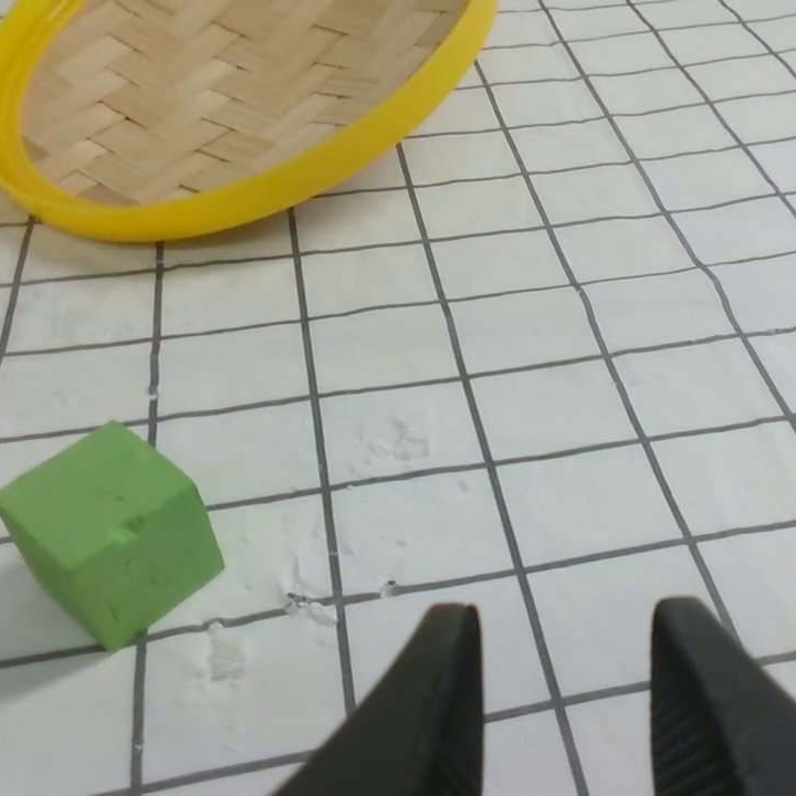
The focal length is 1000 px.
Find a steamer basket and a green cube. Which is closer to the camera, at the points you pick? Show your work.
Steamer basket: at (170, 114), depth: about 40.3 cm
Green cube: at (101, 512), depth: about 23.2 cm
Compare the depths: 23.2 < 40.3
Closer to the camera: green cube
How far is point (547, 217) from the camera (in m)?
0.39
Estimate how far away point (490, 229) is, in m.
0.38
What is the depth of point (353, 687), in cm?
24.0
